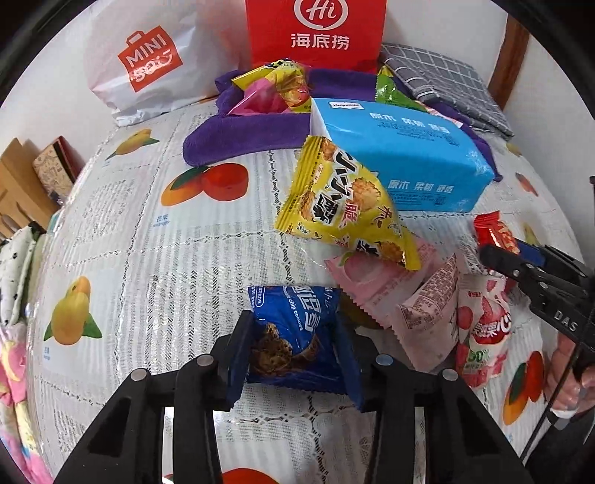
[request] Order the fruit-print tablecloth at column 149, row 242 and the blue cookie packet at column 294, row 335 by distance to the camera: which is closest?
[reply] blue cookie packet
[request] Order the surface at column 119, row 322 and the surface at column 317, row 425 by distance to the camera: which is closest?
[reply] surface at column 317, row 425
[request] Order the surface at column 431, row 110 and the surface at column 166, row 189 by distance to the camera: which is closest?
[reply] surface at column 166, row 189
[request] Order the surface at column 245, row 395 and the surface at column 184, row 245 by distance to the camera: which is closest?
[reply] surface at column 245, row 395
